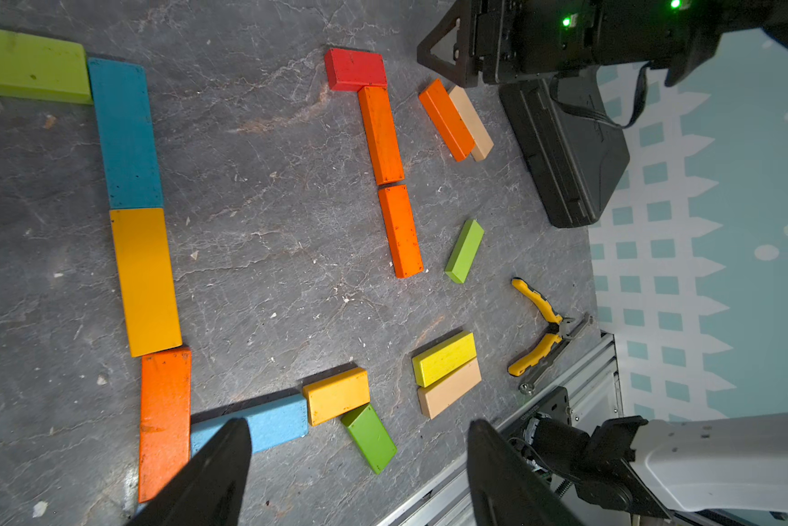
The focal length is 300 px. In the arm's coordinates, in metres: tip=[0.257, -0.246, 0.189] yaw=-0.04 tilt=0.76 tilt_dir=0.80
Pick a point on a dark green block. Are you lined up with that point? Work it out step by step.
Dark green block: at (366, 428)
Where the gripper would land, going straight down: (240, 346)
Offset right in the picture ≈ 0.111 m
Offset up in the picture ≈ -0.080 m
Picture right, in the arm's axes = (cos(yaw), sin(yaw)) = (cos(-0.04), sin(-0.04)) = (0.999, -0.040)
Picture up, in the arm's axes = (-sin(yaw), cos(yaw)) = (0.040, 0.999)
Move = offset right × picture right + offset up × picture up = 0.111 × (0.999, -0.040) + (-0.080) × (0.040, 0.999) = (0.108, -0.084) m
Goal = tip + move = (0.257, -0.246) + (0.108, -0.084) = (0.365, -0.330) m
Length of the move = √(0.108² + (-0.084)²) = 0.137 m
Lined up (within 0.02 m)? 0.137 ≥ 0.02, so no
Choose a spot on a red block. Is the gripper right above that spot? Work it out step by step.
Red block: at (354, 69)
Where the gripper would land, going straight down: (240, 346)
Offset right in the picture ≈ 0.095 m
Offset up in the picture ≈ 0.239 m
Picture right, in the arm's axes = (cos(yaw), sin(yaw)) = (cos(-0.04), sin(-0.04)) = (0.999, -0.040)
Picture up, in the arm's axes = (-sin(yaw), cos(yaw)) = (0.040, 0.999)
Move = offset right × picture right + offset up × picture up = 0.095 × (0.999, -0.040) + 0.239 × (0.040, 0.999) = (0.104, 0.235) m
Goal = tip + move = (0.257, -0.246) + (0.104, 0.235) = (0.361, -0.011) m
Length of the move = √(0.104² + 0.235²) = 0.257 m
Lined up (within 0.02 m)? 0.257 ≥ 0.02, so no
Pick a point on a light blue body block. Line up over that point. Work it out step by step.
Light blue body block: at (118, 80)
Where the gripper would land, going straight down: (240, 346)
Offset right in the picture ≈ -0.083 m
Offset up in the picture ≈ 0.169 m
Picture right, in the arm's axes = (cos(yaw), sin(yaw)) = (cos(-0.04), sin(-0.04)) = (0.999, -0.040)
Picture up, in the arm's axes = (-sin(yaw), cos(yaw)) = (0.040, 0.999)
Move = offset right × picture right + offset up × picture up = -0.083 × (0.999, -0.040) + 0.169 × (0.040, 0.999) = (-0.076, 0.172) m
Goal = tip + move = (0.257, -0.246) + (-0.076, 0.172) = (0.181, -0.074) m
Length of the move = √((-0.076)² + 0.172²) = 0.188 m
Lined up to begin with (within 0.02 m)? 0.188 ≥ 0.02, so no
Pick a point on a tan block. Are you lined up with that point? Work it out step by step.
Tan block: at (459, 99)
Where the gripper would land, going straight down: (240, 346)
Offset right in the picture ≈ 0.248 m
Offset up in the picture ≈ 0.259 m
Picture right, in the arm's axes = (cos(yaw), sin(yaw)) = (cos(-0.04), sin(-0.04)) = (0.999, -0.040)
Picture up, in the arm's axes = (-sin(yaw), cos(yaw)) = (0.040, 0.999)
Move = offset right × picture right + offset up × picture up = 0.248 × (0.999, -0.040) + 0.259 × (0.040, 0.999) = (0.258, 0.249) m
Goal = tip + move = (0.257, -0.246) + (0.258, 0.249) = (0.515, 0.003) m
Length of the move = √(0.258² + 0.249²) = 0.359 m
Lined up (within 0.02 m)? 0.359 ≥ 0.02, so no
